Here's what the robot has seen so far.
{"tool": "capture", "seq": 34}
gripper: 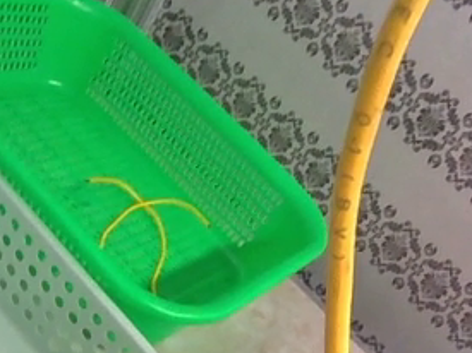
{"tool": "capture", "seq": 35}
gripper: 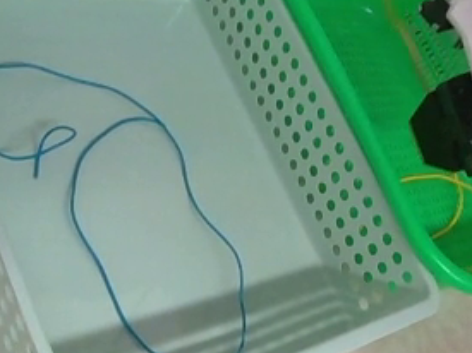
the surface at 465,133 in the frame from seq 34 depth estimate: 0.66 meters
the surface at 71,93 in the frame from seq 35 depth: 0.47 meters
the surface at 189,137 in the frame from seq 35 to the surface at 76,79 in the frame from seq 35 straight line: 0.09 meters
